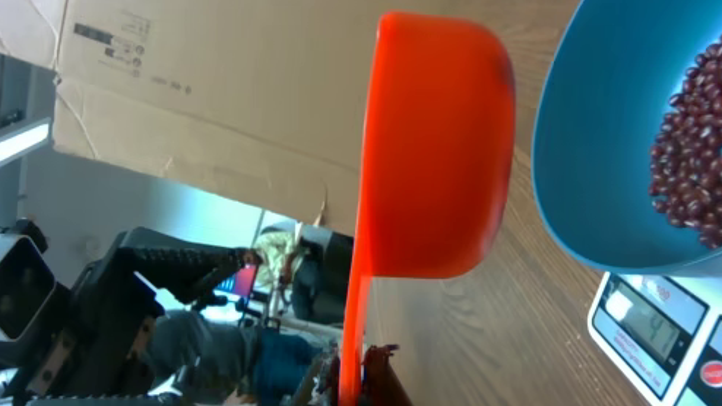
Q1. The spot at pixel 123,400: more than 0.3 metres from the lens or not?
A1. No

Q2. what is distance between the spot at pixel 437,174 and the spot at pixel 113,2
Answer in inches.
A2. 40.0 inches

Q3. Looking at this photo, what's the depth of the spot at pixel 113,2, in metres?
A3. 0.900 metres

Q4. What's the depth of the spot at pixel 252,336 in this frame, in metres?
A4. 2.167 metres

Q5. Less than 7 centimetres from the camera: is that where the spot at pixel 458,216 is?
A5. No

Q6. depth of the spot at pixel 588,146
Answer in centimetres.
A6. 24.8 centimetres

